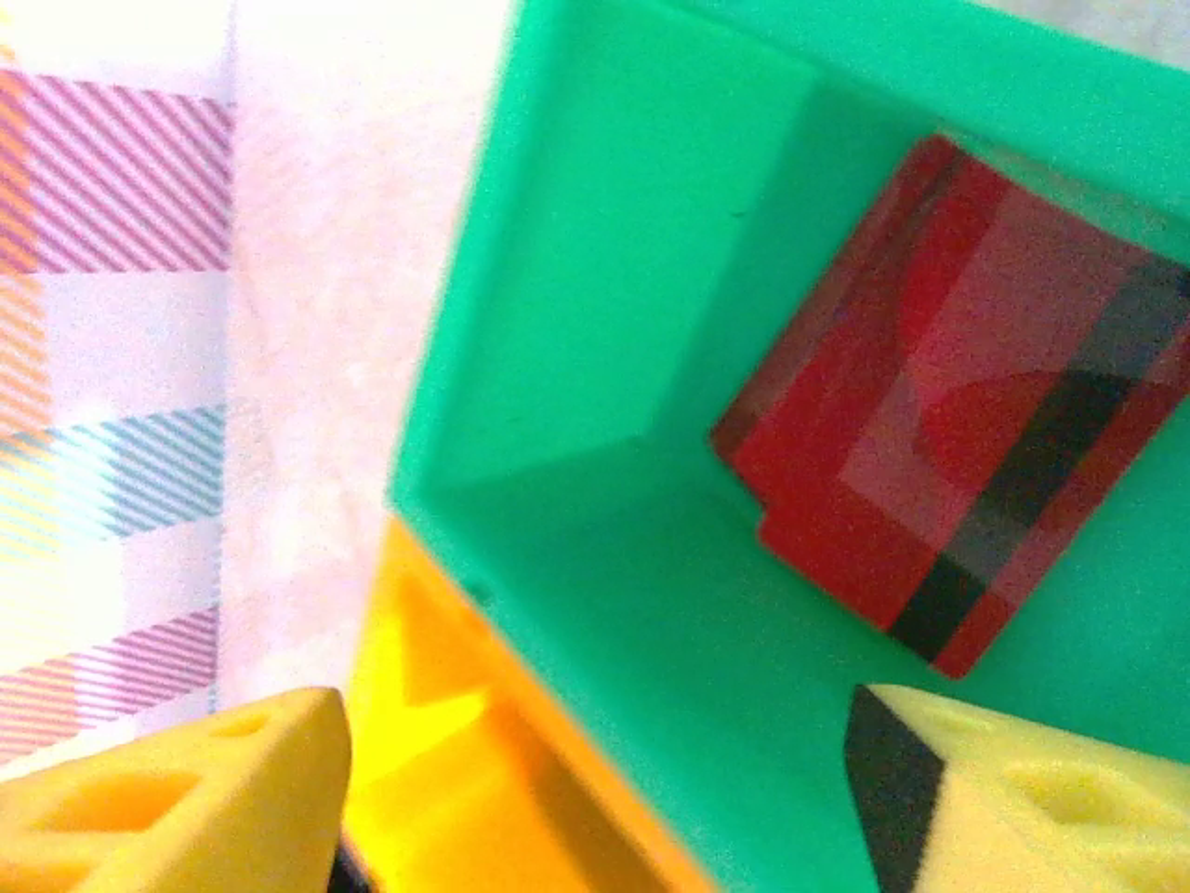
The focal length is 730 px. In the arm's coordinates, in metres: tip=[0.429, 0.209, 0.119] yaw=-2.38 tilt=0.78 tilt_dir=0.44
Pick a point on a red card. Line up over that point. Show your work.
Red card: at (967, 428)
Going straight down, the gripper lands at: (888, 535)
Offset right in the picture ~ 0.013 m
Offset up in the picture ~ 0.025 m
Picture right, in the arm's axes = (cos(yaw), sin(yaw)) = (cos(-2.38), sin(-2.38)) = (-0.724, -0.690)
Picture up, in the arm's axes = (-sin(yaw), cos(yaw)) = (0.690, -0.724)
Move = offset right * picture right + offset up * picture up = 0.013 * (-0.724, -0.690) + 0.025 * (0.690, -0.724) = (0.008, -0.027) m
New position = tip + move = (0.429, 0.209) + (0.008, -0.027) = (0.437, 0.182) m
Length of the move = sqrt(0.008**2 + (-0.027)**2) = 0.028 m
Lined up to begin with (within 0.02 m)? 0.028 >= 0.02, so no
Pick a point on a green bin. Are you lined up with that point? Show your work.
Green bin: at (558, 335)
Going straight down, the gripper lands at: (888, 535)
Offset right in the picture ~ -0.058 m
Offset up in the picture ~ 0.044 m
Picture right, in the arm's axes = (cos(yaw), sin(yaw)) = (cos(-2.38), sin(-2.38)) = (-0.724, -0.690)
Picture up, in the arm's axes = (-sin(yaw), cos(yaw)) = (0.690, -0.724)
Move = offset right * picture right + offset up * picture up = -0.058 * (-0.724, -0.690) + 0.044 * (0.690, -0.724) = (0.072, 0.008) m
New position = tip + move = (0.429, 0.209) + (0.072, 0.008) = (0.501, 0.217) m
Length of the move = sqrt(0.072**2 + 0.008**2) = 0.072 m
Lined up (within 0.02 m)? 0.072 >= 0.02, so no
